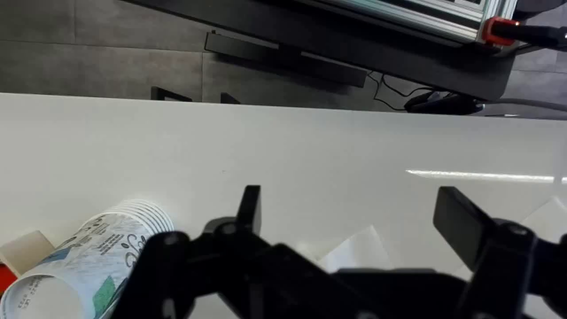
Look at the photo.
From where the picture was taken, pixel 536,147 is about 16.4 inches away.
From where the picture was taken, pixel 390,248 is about 16.6 inches away.
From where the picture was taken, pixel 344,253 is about 16.5 inches away.
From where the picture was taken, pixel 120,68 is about 47.9 inches away.
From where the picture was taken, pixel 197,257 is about 4.3 inches away.
